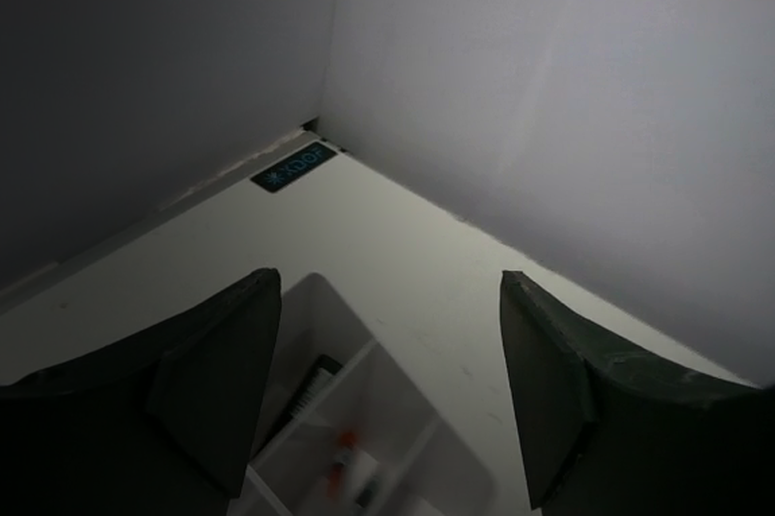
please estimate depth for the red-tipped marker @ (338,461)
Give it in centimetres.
34.6 cm
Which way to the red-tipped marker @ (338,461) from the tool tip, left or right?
left
